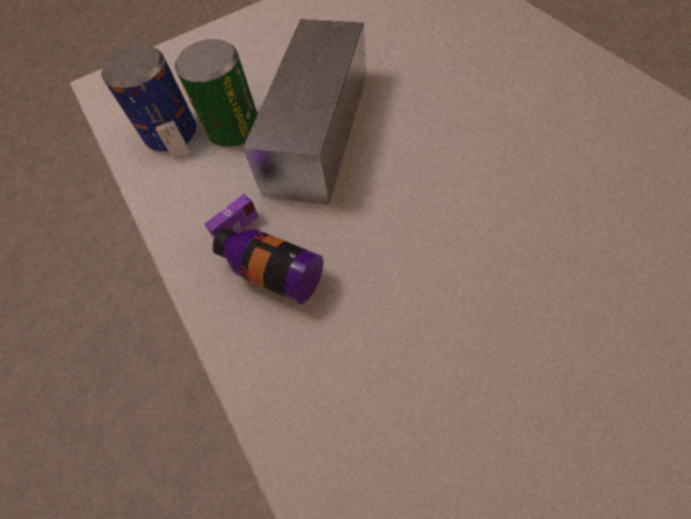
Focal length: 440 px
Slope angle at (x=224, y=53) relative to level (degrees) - 1 deg
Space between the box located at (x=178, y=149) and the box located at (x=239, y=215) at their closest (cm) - 13.5 centimeters
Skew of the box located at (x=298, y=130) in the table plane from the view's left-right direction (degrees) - 78 deg
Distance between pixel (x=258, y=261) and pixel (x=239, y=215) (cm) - 8.7 centimeters
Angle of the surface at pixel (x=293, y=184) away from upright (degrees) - 0 deg
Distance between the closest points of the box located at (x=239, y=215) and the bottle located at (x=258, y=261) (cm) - 1.0 centimeters
